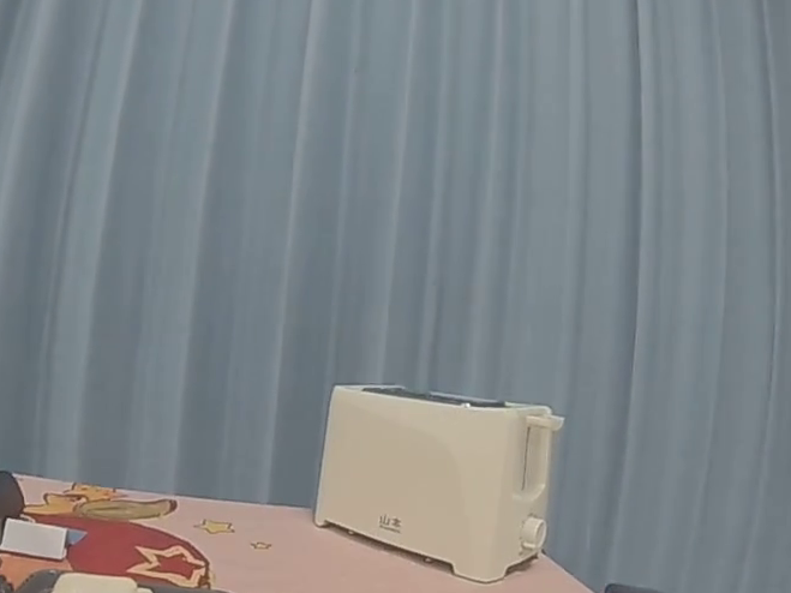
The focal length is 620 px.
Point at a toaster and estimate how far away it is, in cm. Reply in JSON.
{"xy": [444, 480], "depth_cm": 57.3}
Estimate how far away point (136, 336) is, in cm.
122.4
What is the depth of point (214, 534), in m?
0.605
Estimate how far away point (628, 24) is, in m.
1.365
